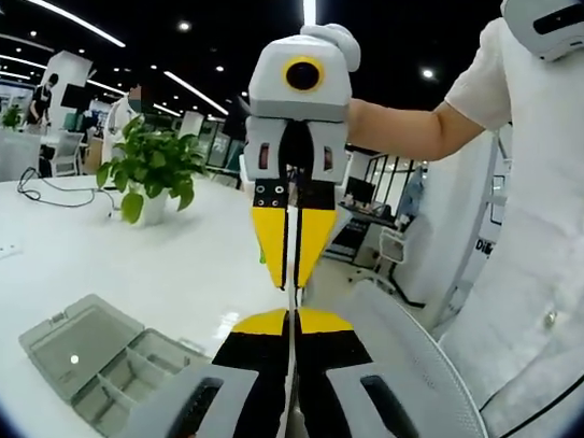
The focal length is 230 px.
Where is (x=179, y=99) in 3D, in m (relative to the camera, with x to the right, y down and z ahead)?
(-2.995, -3.124, 4.842)

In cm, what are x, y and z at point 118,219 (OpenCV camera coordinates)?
(-52.8, 0.7, 54.4)

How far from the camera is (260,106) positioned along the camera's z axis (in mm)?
153

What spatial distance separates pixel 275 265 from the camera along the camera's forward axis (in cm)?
12.1

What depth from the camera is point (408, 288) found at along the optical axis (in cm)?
221.6

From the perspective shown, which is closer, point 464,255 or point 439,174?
point 464,255

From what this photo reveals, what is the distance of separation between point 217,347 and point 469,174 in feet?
7.735

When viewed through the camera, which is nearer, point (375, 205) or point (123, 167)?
point (123, 167)

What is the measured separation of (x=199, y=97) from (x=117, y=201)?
538.7 centimetres

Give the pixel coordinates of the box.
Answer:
[103, 358]

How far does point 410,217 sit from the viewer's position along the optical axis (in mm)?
2508

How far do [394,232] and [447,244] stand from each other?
76.9 centimetres

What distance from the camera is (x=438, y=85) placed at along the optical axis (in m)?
2.400

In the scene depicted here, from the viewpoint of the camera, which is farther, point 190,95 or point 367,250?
point 190,95

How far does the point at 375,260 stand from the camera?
2.869 metres

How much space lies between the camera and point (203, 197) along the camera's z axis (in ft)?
3.896

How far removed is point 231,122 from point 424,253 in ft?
7.795

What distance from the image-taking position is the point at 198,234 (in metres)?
0.675
